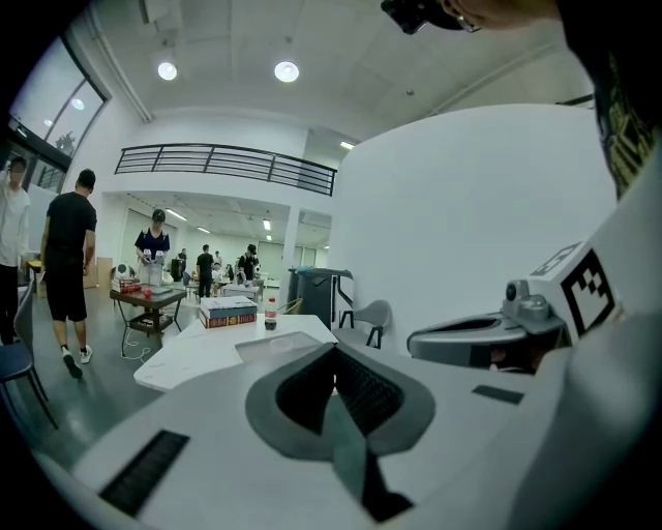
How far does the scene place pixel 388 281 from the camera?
5.231 ft

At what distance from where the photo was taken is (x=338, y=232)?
3006 mm

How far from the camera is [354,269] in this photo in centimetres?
227.2

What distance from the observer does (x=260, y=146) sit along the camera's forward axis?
10.296 ft

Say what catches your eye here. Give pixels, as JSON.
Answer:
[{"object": "cup", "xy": [279, 344]}]

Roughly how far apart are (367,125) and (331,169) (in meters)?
1.62

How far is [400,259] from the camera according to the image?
1.48m

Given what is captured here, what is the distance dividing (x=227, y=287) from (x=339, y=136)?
4905 millimetres

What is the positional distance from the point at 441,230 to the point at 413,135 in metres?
1.27

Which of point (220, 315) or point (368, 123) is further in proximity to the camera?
point (368, 123)

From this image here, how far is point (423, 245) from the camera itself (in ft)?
4.08

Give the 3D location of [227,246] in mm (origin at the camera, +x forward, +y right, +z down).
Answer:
(5751, -4325, -826)

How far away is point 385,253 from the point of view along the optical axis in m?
1.70

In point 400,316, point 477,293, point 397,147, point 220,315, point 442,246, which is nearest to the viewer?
point 220,315

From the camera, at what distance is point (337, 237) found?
118.09 inches

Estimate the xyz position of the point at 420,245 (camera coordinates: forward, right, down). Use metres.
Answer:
(1.275, 0.787, -0.186)

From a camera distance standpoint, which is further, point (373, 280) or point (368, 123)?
point (368, 123)

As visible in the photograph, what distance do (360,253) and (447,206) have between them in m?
1.29
